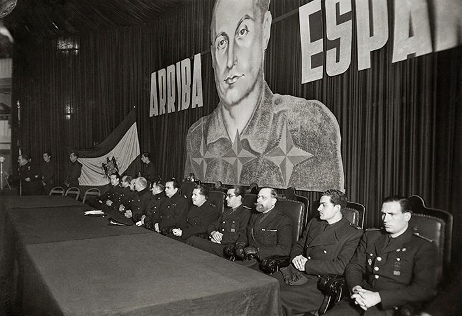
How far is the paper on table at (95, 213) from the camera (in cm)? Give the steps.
Endpoints: (83, 212), (104, 212)
True span: about 23.9 cm
Span in the image = 104 - 83 = 21 px
Focal length: about 370 px
Distance = focal length * true span / span in the image = 370 * 23.9 / 21 = 421.1 cm
